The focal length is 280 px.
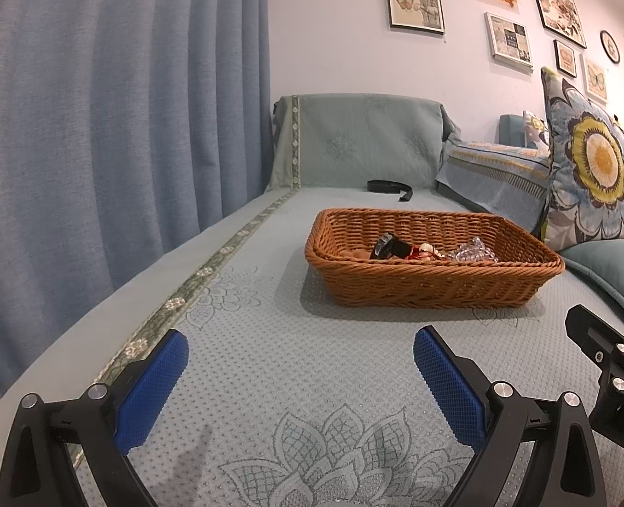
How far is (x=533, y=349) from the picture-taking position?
7.52 inches

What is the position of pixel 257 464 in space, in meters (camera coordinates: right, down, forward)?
(-0.030, 0.122, 0.128)

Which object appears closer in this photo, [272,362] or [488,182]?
[272,362]

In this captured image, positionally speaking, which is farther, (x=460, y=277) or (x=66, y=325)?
(x=66, y=325)

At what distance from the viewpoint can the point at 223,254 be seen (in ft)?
1.433

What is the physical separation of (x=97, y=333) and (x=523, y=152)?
986mm

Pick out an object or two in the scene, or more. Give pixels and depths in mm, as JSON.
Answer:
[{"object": "blue curtain", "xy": [95, 133], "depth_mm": 362}, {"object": "sofa cover", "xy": [257, 353], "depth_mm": 220}]

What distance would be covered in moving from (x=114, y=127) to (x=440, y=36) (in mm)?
1557

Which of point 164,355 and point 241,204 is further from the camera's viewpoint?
point 241,204

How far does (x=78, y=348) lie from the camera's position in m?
0.212

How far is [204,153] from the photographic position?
2.430ft

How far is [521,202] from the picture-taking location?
54.1cm

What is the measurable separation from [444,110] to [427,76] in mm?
224

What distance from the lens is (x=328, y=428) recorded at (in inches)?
6.00

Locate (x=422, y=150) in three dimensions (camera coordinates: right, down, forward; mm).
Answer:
(496, -460, 1141)

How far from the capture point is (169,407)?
161 millimetres

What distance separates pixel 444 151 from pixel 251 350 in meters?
1.236

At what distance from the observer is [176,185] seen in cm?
63.0
